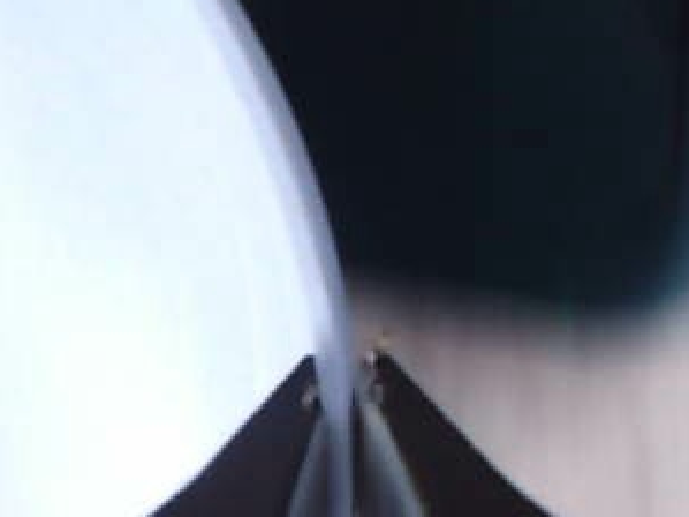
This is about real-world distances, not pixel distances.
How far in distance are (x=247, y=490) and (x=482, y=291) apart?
0.379ft

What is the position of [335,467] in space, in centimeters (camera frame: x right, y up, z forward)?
(-0.1, -2.3, 11.8)

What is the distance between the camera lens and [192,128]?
144mm

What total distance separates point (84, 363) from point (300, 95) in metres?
0.073

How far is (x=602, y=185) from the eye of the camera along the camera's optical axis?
18.5 centimetres

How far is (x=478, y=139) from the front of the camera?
194 mm

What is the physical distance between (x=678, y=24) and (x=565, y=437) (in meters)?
0.081

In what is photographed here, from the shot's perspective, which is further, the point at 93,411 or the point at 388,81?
the point at 388,81

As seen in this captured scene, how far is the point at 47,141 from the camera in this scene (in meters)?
0.161

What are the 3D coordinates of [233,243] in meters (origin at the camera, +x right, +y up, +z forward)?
(-0.016, 0.002, 0.147)

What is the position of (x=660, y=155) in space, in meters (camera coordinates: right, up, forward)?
(0.055, 0.018, 0.180)

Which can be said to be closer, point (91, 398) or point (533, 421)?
point (91, 398)

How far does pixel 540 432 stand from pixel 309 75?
8.4 cm

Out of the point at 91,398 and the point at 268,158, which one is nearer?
the point at 268,158

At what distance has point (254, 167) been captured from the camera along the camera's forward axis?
141 mm

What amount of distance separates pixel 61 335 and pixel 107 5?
5.7cm

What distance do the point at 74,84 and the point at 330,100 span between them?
0.219 feet

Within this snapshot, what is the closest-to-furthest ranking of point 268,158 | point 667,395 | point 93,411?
point 268,158 < point 93,411 < point 667,395

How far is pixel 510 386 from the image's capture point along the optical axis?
20.7 cm

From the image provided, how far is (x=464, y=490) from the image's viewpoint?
0.096m

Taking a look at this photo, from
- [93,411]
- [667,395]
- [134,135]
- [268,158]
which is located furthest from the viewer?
[667,395]

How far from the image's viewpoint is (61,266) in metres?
0.168

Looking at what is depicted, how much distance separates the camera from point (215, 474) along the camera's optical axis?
9.9cm
